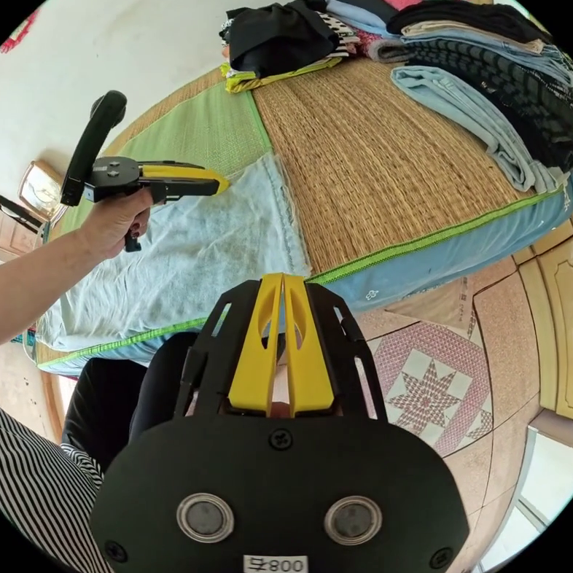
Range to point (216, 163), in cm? 34.9 cm
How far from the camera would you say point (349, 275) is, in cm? 23.4 cm
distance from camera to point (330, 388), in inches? 2.5 in
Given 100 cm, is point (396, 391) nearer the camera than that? yes
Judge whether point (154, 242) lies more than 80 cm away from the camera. no
